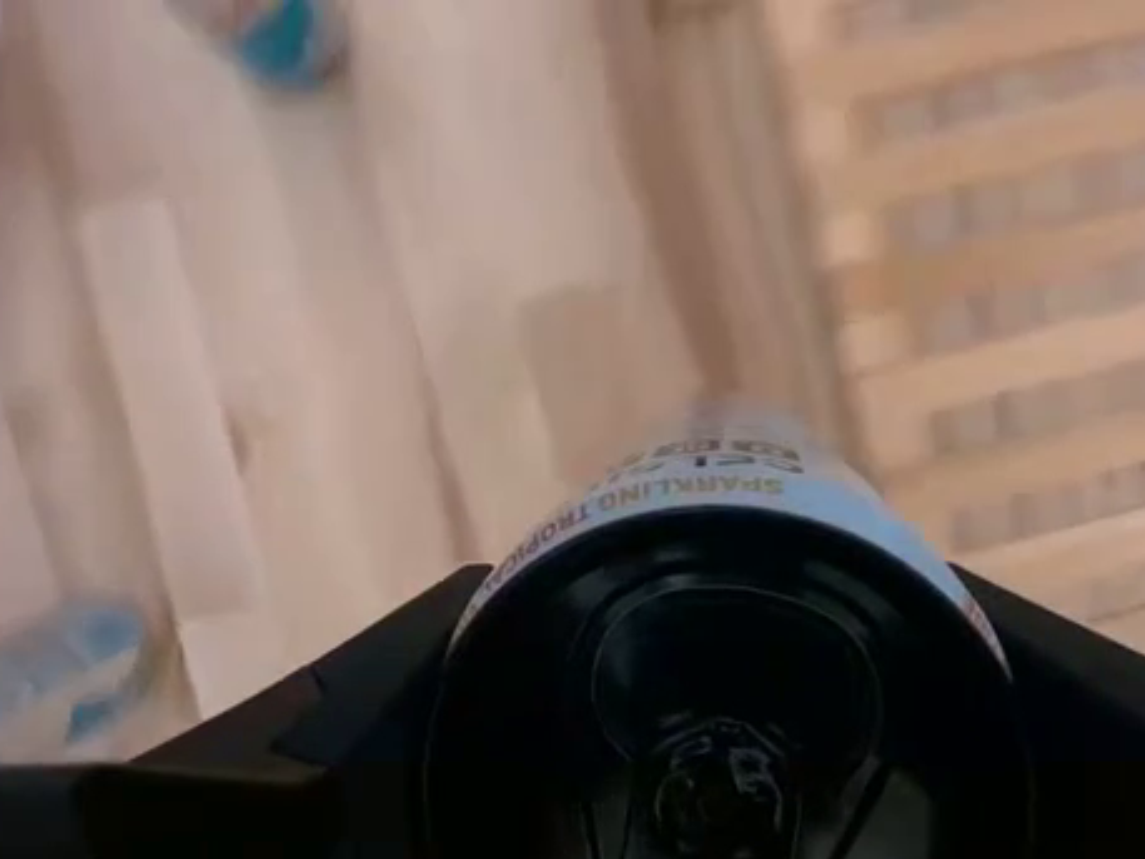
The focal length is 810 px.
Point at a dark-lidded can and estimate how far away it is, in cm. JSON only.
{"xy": [725, 730], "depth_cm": 7.6}
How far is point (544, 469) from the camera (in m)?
0.37
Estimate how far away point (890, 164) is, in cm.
20.7
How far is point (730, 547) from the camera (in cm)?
7.6
